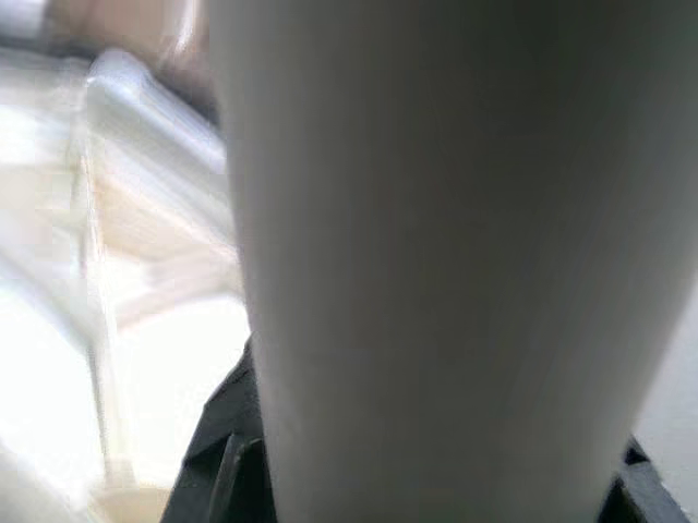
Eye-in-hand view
Distance from the spot at pixel [542, 309] to the spot at pixel [359, 291] in mm? -> roughly 19 mm
Is the separation between the spot at pixel [436, 248] and the camera under 20 mm? -> no
Could you figure out which of the spot at pixel [207, 422] and the spot at pixel [370, 136] is farther away? -> the spot at pixel [207, 422]
What's the straight distance from the spot at pixel [436, 248] over to the spot at pixel [370, 136] in mm? -> roughly 13 mm
Let me know whether the spot at pixel [252, 104] is farther from the camera than 30 mm. -> yes
Could you tell me how far apart the spot at pixel [207, 422] and the spot at pixel [532, 120] really are in mm? -> roughly 64 mm
From where this photo was taken, how far away is the spot at pixel [359, 291] in mm? -> roughly 47 mm
